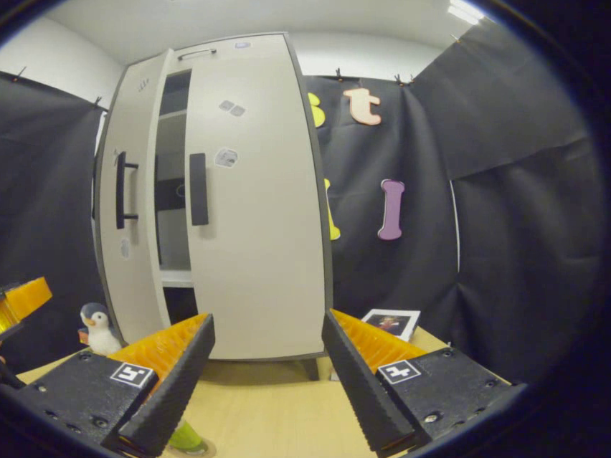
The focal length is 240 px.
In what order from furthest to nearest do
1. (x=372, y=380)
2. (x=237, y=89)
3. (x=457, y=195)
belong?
1. (x=457, y=195)
2. (x=237, y=89)
3. (x=372, y=380)

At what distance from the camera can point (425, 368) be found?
70mm

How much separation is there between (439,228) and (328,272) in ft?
2.626

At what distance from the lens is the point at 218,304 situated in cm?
39.7

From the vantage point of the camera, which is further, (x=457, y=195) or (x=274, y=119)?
(x=457, y=195)

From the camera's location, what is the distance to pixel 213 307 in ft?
1.295

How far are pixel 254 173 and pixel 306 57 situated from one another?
1.158 metres

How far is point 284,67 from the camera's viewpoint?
1.356ft

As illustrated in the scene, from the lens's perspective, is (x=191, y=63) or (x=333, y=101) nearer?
(x=191, y=63)

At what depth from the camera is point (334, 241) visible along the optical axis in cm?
93.0

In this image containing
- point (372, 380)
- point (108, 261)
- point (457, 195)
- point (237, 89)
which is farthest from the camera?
point (457, 195)

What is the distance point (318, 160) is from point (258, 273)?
268 mm

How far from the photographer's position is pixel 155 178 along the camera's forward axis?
0.648 metres

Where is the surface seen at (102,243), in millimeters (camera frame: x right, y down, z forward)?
(-426, 38, 348)

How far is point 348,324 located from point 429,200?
1.024m

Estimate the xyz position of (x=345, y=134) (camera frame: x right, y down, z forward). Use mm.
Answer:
(193, -469, 934)

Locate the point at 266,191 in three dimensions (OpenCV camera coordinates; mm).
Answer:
(-70, -79, 409)

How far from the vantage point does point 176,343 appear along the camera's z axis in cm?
9.3

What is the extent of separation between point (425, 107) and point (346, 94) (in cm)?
44.5

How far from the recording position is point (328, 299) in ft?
1.457

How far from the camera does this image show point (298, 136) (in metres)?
0.418

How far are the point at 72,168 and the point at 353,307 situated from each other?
137.7 centimetres
